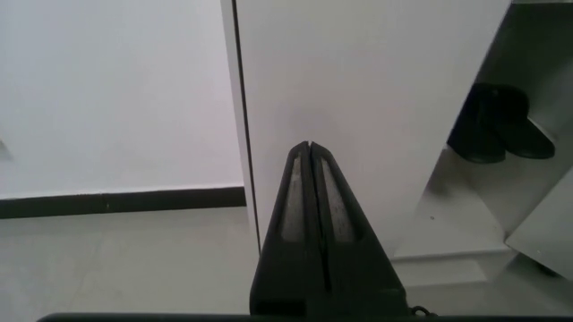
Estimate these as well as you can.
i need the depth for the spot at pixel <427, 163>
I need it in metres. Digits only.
0.385
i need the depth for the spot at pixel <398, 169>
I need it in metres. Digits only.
0.387
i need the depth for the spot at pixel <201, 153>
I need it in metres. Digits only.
0.695
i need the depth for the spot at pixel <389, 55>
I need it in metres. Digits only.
0.281
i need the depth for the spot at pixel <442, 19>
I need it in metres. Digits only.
0.264
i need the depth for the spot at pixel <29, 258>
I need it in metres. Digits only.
0.704
